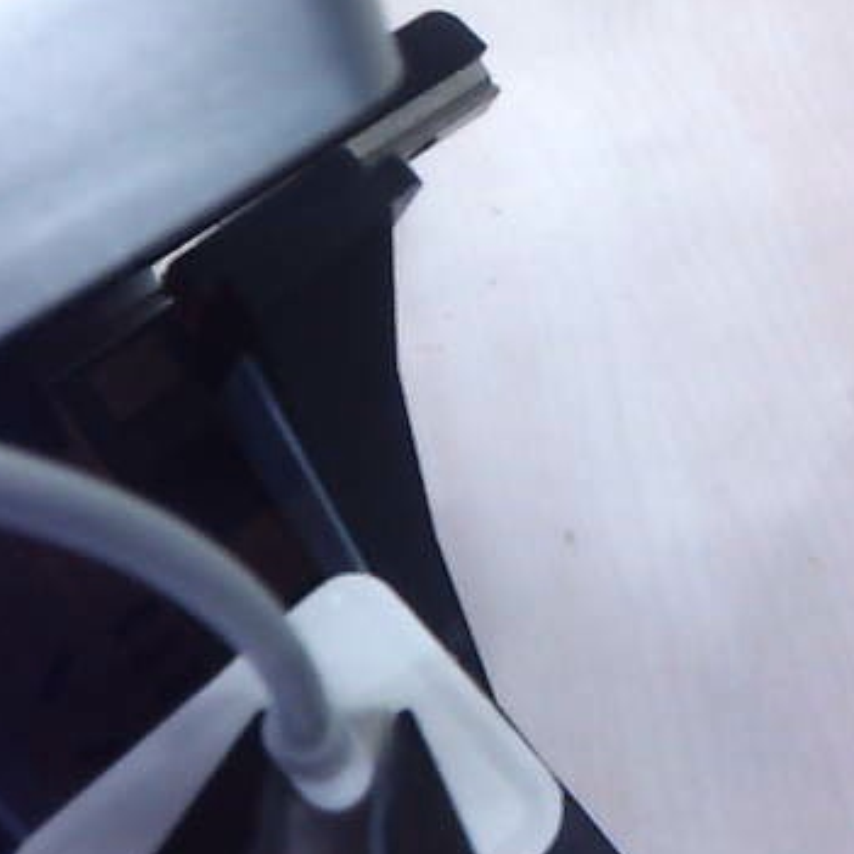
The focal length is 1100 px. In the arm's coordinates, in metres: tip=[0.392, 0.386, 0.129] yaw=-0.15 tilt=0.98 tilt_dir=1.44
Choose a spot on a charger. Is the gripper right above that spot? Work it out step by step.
Charger: pixel (482, 772)
Spot straight below the gripper: (329, 750)
Error right in the picture ≈ 0.013 m
Error up in the picture ≈ -0.002 m
Picture right, in the arm's axes = (cos(yaw), sin(yaw)) = (cos(-0.15), sin(-0.15)) = (0.989, -0.149)
Picture up, in the arm's axes = (-sin(yaw), cos(yaw)) = (0.149, 0.989)
Move = error right * picture right + error up * picture up = 0.013 * (0.989, -0.149) + (-0.002) * (0.149, 0.989) = (0.013, -0.004) m
Goal = tip + move = (0.392, 0.386) + (0.013, -0.004) = (0.405, 0.382) m
Length of the move = sqrt(0.013^2 + (-0.004)^2) = 0.014 m
Lined up (within 0.02 m)? 0.014 < 0.02, so yes
